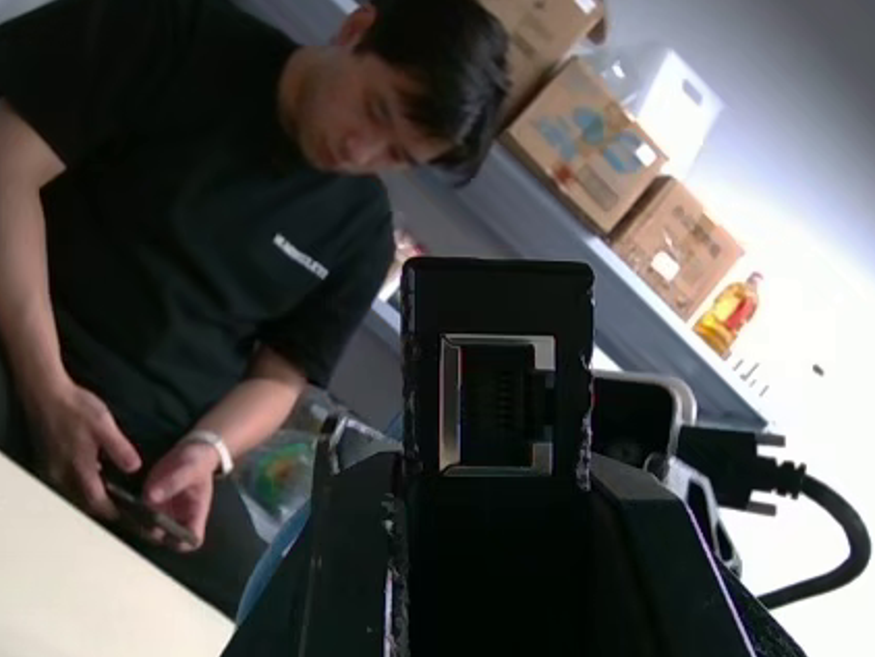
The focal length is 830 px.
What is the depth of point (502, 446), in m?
0.086
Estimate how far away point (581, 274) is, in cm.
8.8
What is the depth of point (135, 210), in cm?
94.0
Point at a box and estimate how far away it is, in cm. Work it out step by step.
Pixel: (577, 139)
Edge pixels: (537, 96), (640, 195)
Size in the image = √((640 − 537)² + (195 − 96)²) = 143 px
Real size ≈ 25.3 cm
Depth = focal length × real size ÷ size in the image = 830 × 25.3 ÷ 143 = 146.8 cm
